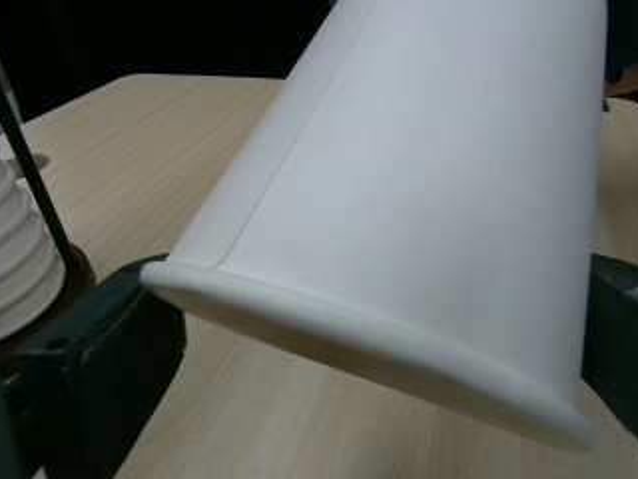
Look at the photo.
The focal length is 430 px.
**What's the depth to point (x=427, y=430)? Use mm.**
165 mm.

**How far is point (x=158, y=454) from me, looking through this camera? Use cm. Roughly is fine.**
17 cm.

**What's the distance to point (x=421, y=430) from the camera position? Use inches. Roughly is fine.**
6 in.

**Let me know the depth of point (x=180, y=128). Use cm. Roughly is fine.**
42 cm.

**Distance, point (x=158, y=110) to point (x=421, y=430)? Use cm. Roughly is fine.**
42 cm.

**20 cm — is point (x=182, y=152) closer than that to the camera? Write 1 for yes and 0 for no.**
0

